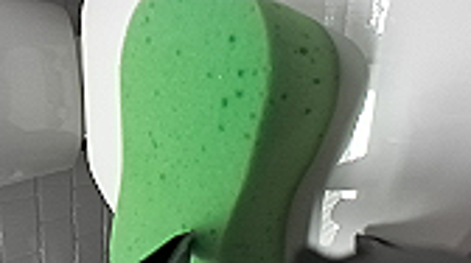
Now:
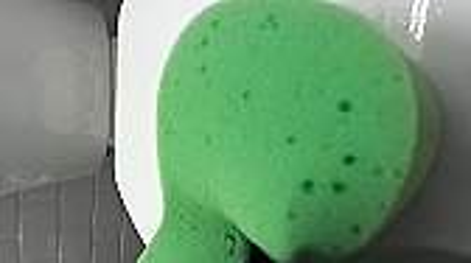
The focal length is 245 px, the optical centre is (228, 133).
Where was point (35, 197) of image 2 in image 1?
[11, 195]
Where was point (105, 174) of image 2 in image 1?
[81, 167]
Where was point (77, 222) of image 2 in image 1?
[57, 218]
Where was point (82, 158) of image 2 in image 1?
[57, 153]
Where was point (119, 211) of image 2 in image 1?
[99, 204]
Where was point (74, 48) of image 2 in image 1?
[41, 47]
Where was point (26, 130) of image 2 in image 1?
out of view
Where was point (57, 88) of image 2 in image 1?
[26, 86]
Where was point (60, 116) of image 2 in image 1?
[31, 113]
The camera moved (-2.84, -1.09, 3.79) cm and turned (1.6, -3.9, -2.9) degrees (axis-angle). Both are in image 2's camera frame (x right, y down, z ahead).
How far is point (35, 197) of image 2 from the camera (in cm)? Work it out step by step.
Same point in image 1: (11, 195)
Lens distortion: small
With the camera's turn undone = (11, 195) rotated by (-1.6, 3.9, 2.9) degrees = (35, 189)
Parallax in y = 189 − 197 = -8 px, too small to triangulate
Depth ≈ 57.7 cm
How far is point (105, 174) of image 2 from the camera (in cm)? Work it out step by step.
Same point in image 1: (81, 167)
Lens distortion: small
With the camera's turn undone = (81, 167) rotated by (-1.6, 3.9, 2.9) degrees = (101, 166)
Parallax in y = 166 − 174 = -8 px, too small to triangulate
Depth ≈ 67.5 cm
